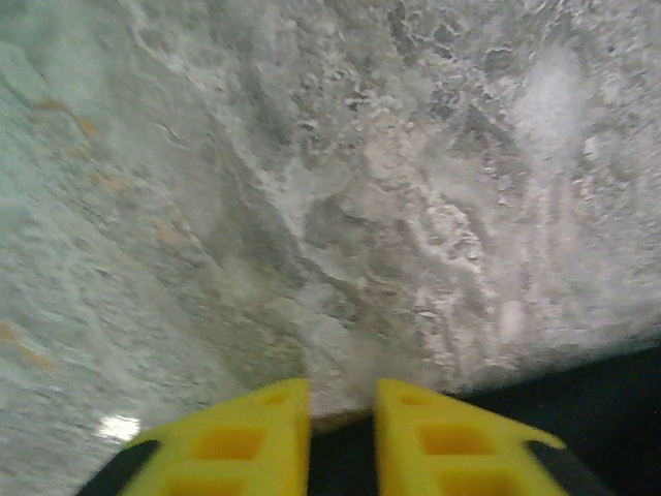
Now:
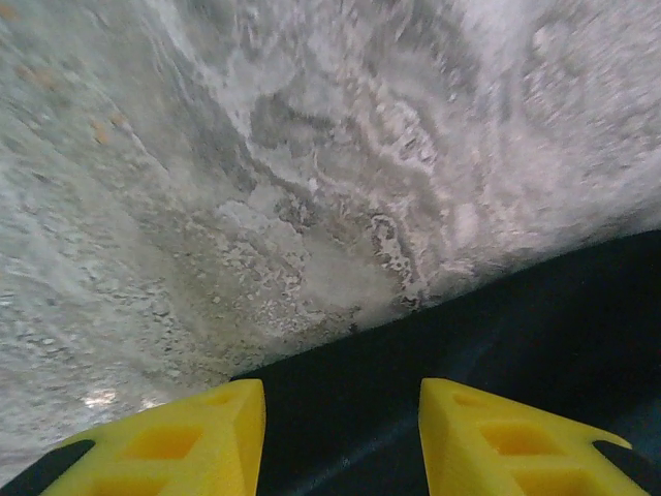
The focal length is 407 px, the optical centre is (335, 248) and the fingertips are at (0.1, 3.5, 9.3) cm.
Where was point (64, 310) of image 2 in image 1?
[111, 397]
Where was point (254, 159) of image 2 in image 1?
[305, 258]
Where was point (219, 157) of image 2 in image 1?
[271, 256]
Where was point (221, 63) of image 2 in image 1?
[279, 171]
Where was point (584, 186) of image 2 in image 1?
[633, 285]
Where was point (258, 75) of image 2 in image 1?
[314, 182]
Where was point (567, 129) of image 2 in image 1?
[617, 230]
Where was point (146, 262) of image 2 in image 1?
[193, 353]
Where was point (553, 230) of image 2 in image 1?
[600, 327]
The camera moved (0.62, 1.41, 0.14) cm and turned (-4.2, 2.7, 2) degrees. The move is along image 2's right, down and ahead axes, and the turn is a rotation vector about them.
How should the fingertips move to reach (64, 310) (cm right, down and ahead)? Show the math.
Match in image 1: (111, 397)
Lens distortion: small
Corrected for the turn = (111, 397) rotated by (4.2, -2.7, -2) degrees = (96, 375)
Parallax in y = 375 − 310 = 65 px
Pixels from centre = 375 − 248 = 127 px
Depth = (focal length × move down − pixels from centre × move ahead) ÷ parallax = (407 × 1.41 − 127 × 0.14) ÷ 65 = (573.87 − 17.78) ÷ 65 = 556.09 ÷ 65 = 8.6 cm
Right of the camera = (x − centre x) × depth ÷ focal length = (64 − 335) × 8.6 ÷ 407 = -5.7 cm
Down from the camera = (y − centre y) × depth ÷ focal length = (310 − 248) × 8.6 ÷ 407 = 1.3 cm
From the fingertips = (right, down, depth) − fingertips = (-5.7, 1.3, 8.6) − (0.1, 3.5, 9.3) = (-5.8, -2.2, -0.7) cm
If I closed now, would that point be between the fingertips? no
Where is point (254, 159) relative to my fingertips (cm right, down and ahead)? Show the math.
Match in image 1: (305, 258)
Lens distortion: small
Corrected for the turn = (305, 258) rotated by (4.2, -2.7, -2) degrees = (285, 230)
Parallax in y = 230 − 159 = 71 px
Pixels from centre = 230 − 248 = -18 px
Depth = (focal length × move down − pixels from centre × move ahead) ÷ parallax = (407 × 1.41 − (-18) × 0.14) ÷ 71 = (573.87 − (-2.52)) ÷ 71 = 576.39 ÷ 71 = 8.1 cm
Right of the camera = (x − centre x) × depth ÷ focal length = (254 − 335) × 8.1 ÷ 407 = -1.6 cm
Down from the camera = (y − centre y) × depth ÷ focal length = (159 − 248) × 8.1 ÷ 407 = -1.8 cm
From the fingertips = (right, down, depth) − fingertips = (-1.6, -1.8, 8.1) − (0.1, 3.5, 9.3) = (-1.7, -5.3, -1.2) cm
If I closed now, would that point be between the fingertips? no
